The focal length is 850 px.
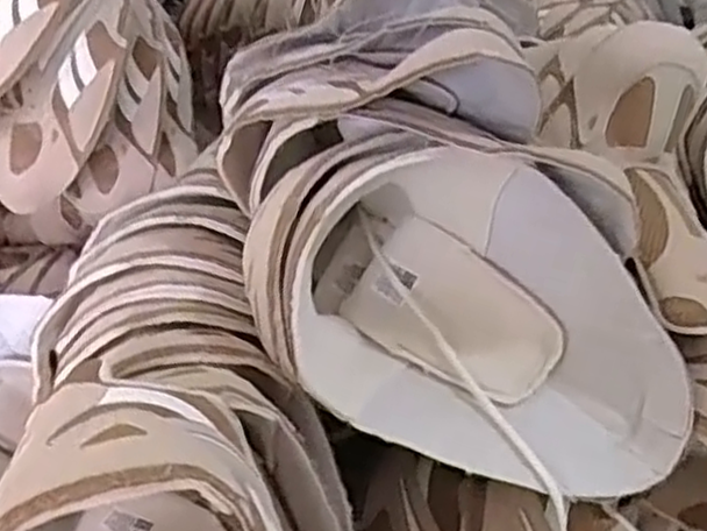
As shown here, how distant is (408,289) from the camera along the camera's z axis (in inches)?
21.91

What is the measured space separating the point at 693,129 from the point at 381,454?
33.0cm

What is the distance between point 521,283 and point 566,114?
138 millimetres

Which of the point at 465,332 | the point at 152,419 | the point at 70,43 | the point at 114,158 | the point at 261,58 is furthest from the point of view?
the point at 114,158

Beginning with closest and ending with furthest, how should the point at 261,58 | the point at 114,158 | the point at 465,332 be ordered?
the point at 465,332
the point at 261,58
the point at 114,158

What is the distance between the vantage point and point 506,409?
510 mm

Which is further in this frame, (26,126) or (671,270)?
(26,126)

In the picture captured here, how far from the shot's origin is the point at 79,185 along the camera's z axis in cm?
79.2

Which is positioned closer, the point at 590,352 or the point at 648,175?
the point at 590,352

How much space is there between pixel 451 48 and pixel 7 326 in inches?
17.25

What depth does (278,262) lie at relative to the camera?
0.486 meters

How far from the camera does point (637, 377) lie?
50.1 centimetres

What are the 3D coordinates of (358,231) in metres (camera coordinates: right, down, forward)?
(0.004, -0.024, 0.591)

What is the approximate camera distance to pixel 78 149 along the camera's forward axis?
2.421 ft

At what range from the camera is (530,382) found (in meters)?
0.517

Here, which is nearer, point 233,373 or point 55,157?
point 233,373

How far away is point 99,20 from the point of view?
2.286 ft

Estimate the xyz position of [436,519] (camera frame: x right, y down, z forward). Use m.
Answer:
(0.053, 0.162, 0.541)

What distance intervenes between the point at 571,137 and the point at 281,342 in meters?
0.256

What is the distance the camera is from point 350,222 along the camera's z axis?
0.594m

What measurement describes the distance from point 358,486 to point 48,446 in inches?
9.41

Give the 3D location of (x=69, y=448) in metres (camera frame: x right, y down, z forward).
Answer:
(-0.131, 0.084, 0.395)

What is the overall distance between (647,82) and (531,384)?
220mm
